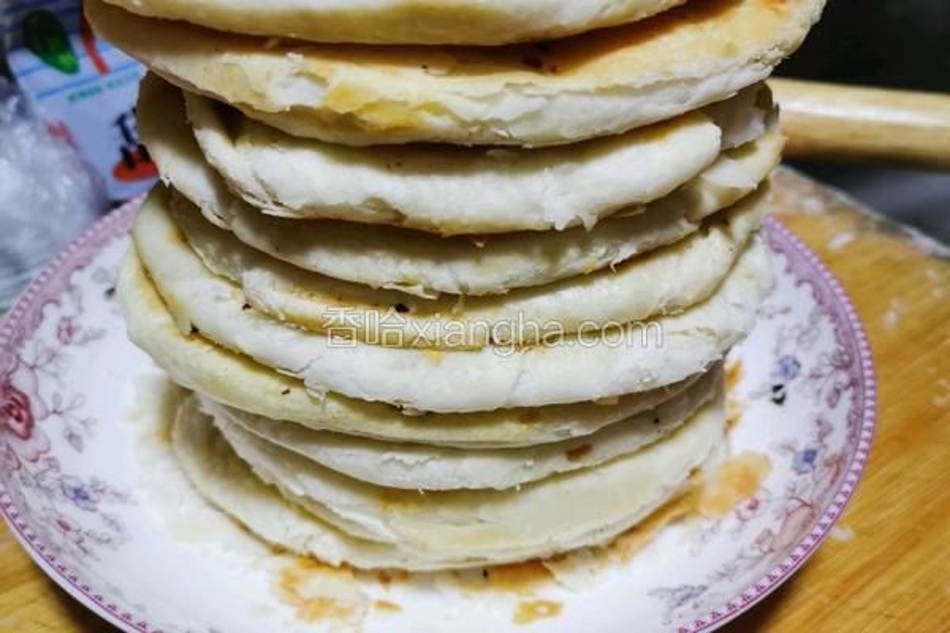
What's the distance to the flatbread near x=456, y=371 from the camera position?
It's roughly 34.6 cm from the lens.
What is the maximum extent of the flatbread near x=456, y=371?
Roughly 12.1 cm.
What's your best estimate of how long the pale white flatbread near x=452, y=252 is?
12.3 cm or so.
